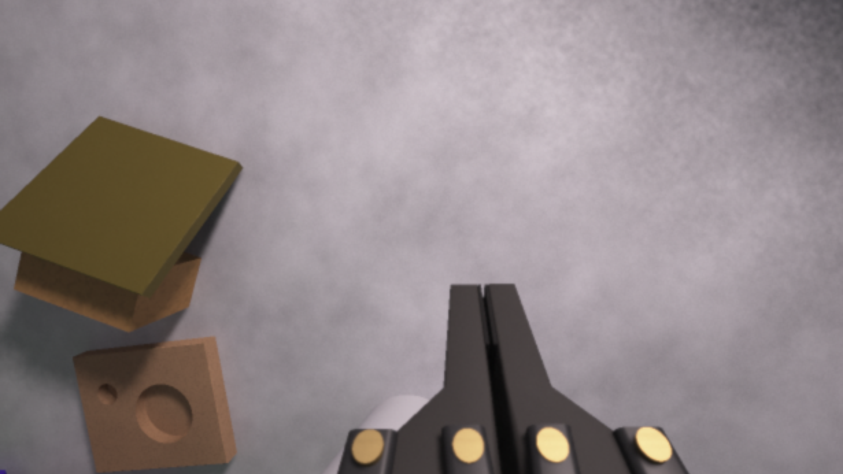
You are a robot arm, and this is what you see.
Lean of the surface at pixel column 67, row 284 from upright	90 degrees
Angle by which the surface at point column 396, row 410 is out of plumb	10 degrees
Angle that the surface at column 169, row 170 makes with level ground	32 degrees
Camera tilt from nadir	11 degrees
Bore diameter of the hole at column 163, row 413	40 mm
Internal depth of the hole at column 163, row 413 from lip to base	7 mm
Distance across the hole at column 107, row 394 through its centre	14 mm
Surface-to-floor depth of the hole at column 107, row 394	7 mm
